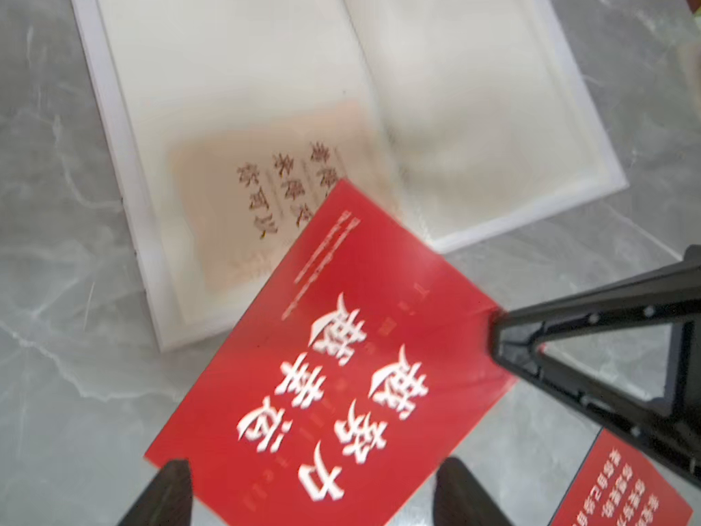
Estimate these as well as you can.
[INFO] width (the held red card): 9.2 cm
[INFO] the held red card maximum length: 13.5 cm
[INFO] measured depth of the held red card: 18.1 cm
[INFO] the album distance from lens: 39.1 cm
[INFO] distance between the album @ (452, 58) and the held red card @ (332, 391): 30.8 cm
